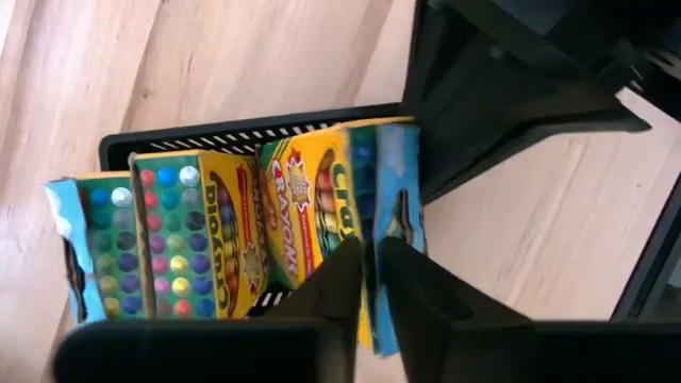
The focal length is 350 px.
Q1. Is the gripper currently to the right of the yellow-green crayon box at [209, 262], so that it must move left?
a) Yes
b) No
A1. a

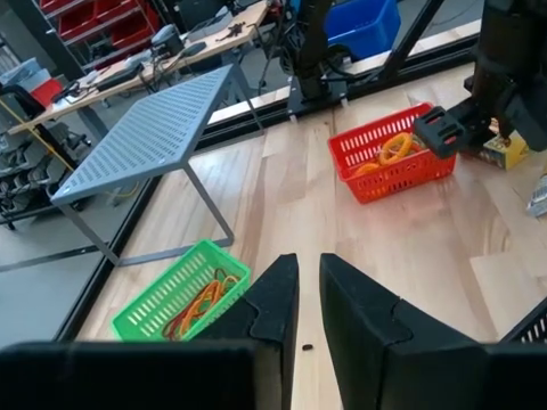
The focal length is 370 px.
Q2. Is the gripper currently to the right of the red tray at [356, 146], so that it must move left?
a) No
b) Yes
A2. a

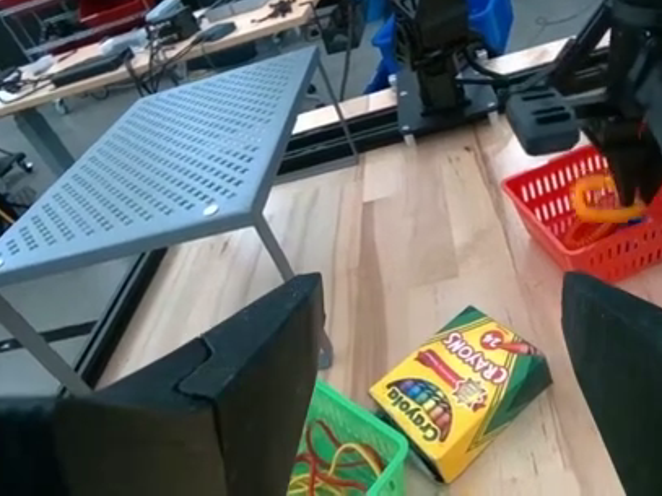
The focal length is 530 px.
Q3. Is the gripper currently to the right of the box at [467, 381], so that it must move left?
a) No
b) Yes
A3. a

